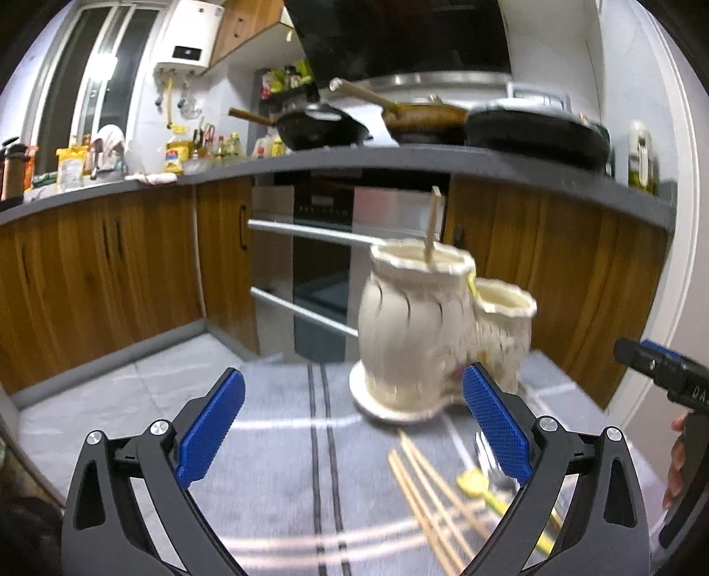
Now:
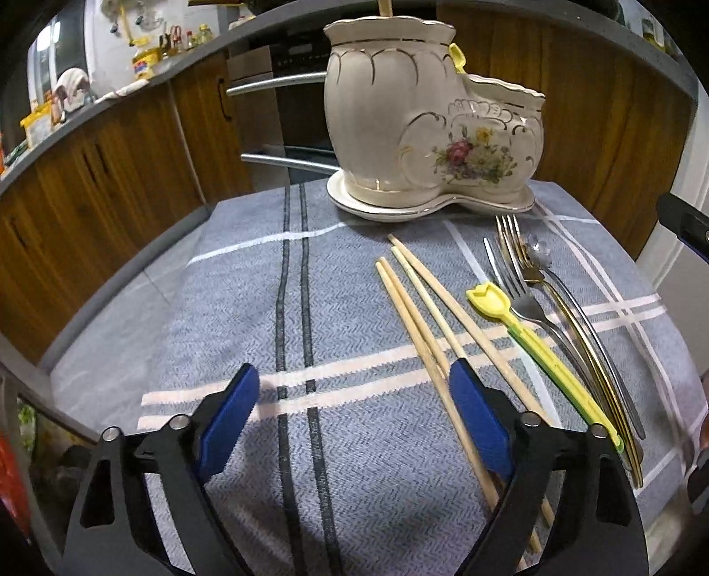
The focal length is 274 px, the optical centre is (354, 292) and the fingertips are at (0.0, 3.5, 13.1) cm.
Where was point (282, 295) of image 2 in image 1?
[317, 480]
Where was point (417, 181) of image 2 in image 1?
[426, 393]
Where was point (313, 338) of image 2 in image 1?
[342, 512]
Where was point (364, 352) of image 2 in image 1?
[380, 524]
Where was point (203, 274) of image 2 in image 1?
[240, 443]
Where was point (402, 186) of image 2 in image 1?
[414, 396]
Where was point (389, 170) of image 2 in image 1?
[406, 387]
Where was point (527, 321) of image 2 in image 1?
[501, 495]
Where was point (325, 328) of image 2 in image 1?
[350, 505]
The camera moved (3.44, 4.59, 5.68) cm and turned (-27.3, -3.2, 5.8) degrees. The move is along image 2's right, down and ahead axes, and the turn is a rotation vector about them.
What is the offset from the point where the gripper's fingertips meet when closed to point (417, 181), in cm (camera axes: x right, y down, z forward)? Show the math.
In image 1: (426, 393)
Lens distortion: too large to triangulate
Depth by eye ≈ 16.8 cm
Right of the camera ≈ 4.1 cm
Down from the camera ≈ -7.4 cm
From the fingertips = (right, down, depth) − fingertips = (4.1, -7.4, 16.8) − (0.0, 3.5, 13.1) = (4.1, -10.9, 3.7) cm
Between the fingers? no
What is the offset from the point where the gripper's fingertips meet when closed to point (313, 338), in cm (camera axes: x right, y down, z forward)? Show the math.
In image 1: (342, 512)
Lens distortion: significant, but it mostly cancels in the depth
With the camera's turn undone = (342, 512) rotated by (27.3, 3.2, -5.8) degrees = (370, 347)
Shift in x = 370 − 313 = 57 px
Pixels from centre = 370 − 354 = 16 px
Depth = (focal length × move right − pixels from centre × move ahead) ÷ shift = (274 × 3.44 − 16 × 5.68) ÷ 57 = (942.56 − 90.88) ÷ 57 = 851.68 ÷ 57 = 14.9 cm
Right of the camera = (x − centre x) × depth ÷ focal length = (313 − 354) × 14.9 ÷ 274 = -2.2 cm
Down from the camera = (y − centre y) × depth ÷ focal length = (338 − 292) × 14.9 ÷ 274 = 2.5 cm
From the fingertips = (right, down, depth) − fingertips = (-2.2, 2.5, 14.9) − (0.0, 3.5, 13.1) = (-2.2, -1.0, 1.8) cm
Between the fingers? no
